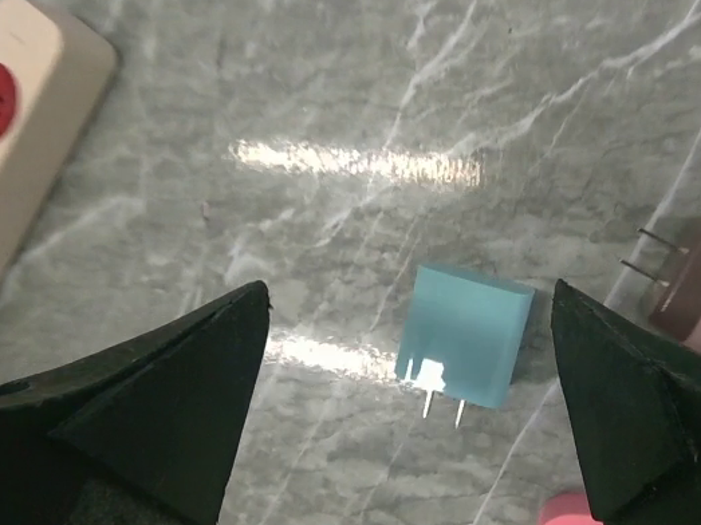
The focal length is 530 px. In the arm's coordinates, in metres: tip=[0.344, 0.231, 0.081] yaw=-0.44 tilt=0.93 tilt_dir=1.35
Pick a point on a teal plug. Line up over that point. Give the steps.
Teal plug: at (464, 327)
Where the gripper would land: (441, 287)
Gap right in the image ≈ 0.009 m
Gap up in the image ≈ -0.014 m
Image right, in the arm's axes = (cos(yaw), sin(yaw)) = (cos(-0.44), sin(-0.44)) = (0.905, -0.426)
Image up, in the arm's axes = (-sin(yaw), cos(yaw)) = (0.426, 0.905)
Move = gap right × image right + gap up × image up = 0.009 × (0.905, -0.426) + (-0.014) × (0.426, 0.905) = (0.002, -0.017) m
Goal = tip + move = (0.344, 0.231) + (0.002, -0.017) = (0.346, 0.214) m
Distance to move = √(0.002² + (-0.017)²) = 0.017 m
Already lined up (within 0.02 m)? 0.017 < 0.02, so yes
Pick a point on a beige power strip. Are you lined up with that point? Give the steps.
Beige power strip: at (50, 67)
Where the gripper would land: (441, 287)
Gap right in the image ≈ -0.168 m
Gap up in the image ≈ 0.090 m
Image right, in the arm's axes = (cos(yaw), sin(yaw)) = (cos(-0.44), sin(-0.44)) = (0.905, -0.426)
Image up, in the arm's axes = (-sin(yaw), cos(yaw)) = (0.426, 0.905)
Move = gap right × image right + gap up × image up = -0.168 × (0.905, -0.426) + 0.090 × (0.426, 0.905) = (-0.114, 0.153) m
Goal = tip + move = (0.344, 0.231) + (-0.114, 0.153) = (0.230, 0.384) m
Distance to move = √((-0.114)² + 0.153²) = 0.191 m
Lined up (within 0.02 m)? 0.191 ≥ 0.02, so no
